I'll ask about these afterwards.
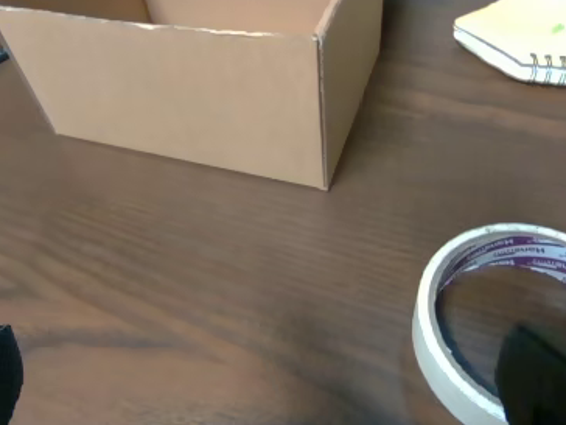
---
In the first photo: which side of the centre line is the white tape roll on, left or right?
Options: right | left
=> right
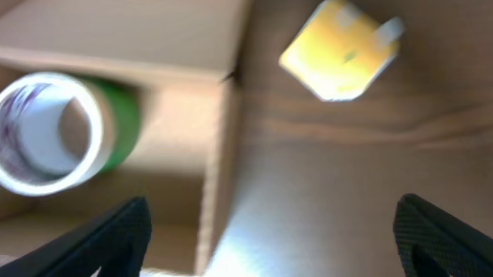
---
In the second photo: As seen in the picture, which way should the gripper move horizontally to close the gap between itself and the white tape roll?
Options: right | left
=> left
